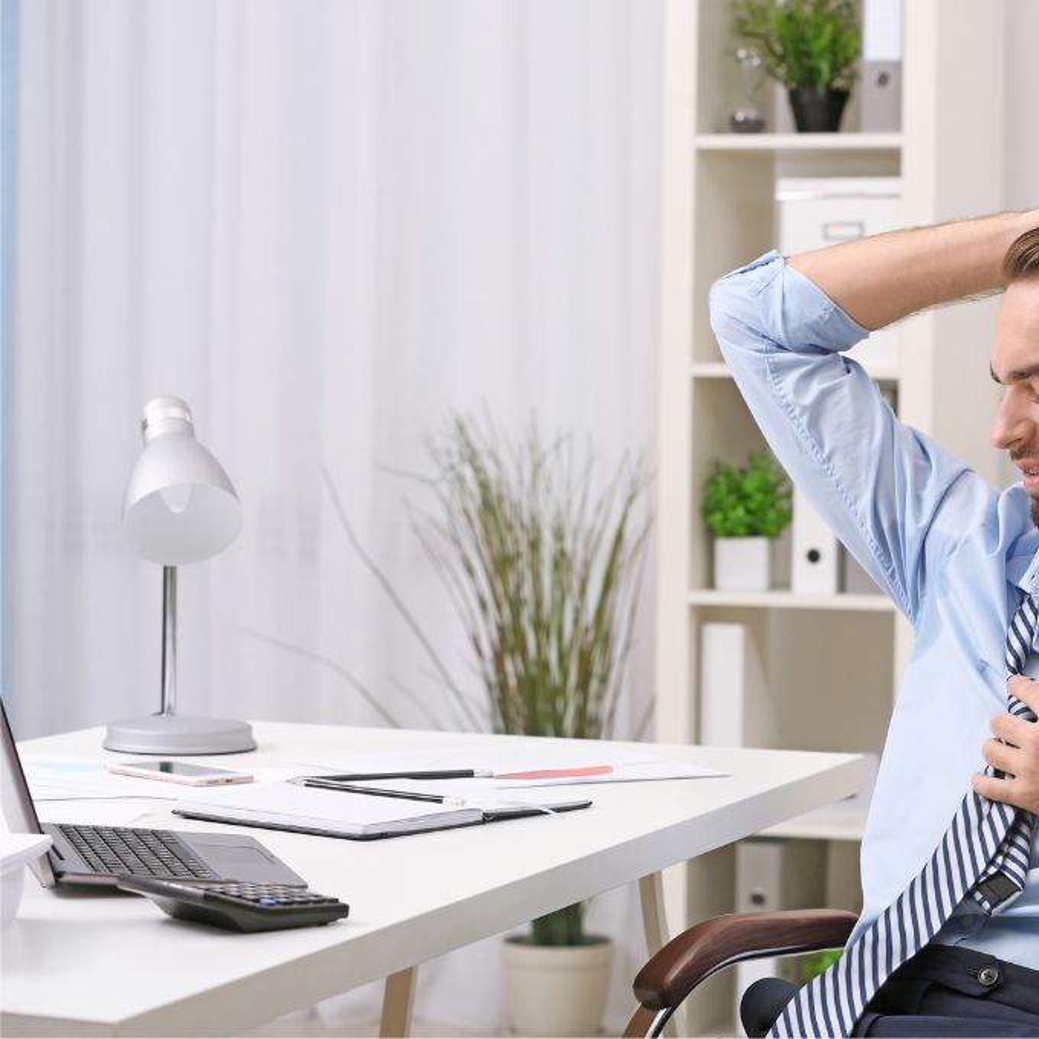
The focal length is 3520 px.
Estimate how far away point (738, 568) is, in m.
4.81
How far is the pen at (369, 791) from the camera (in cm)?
352.0
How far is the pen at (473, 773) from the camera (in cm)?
365.8
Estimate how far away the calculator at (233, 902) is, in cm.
300.0
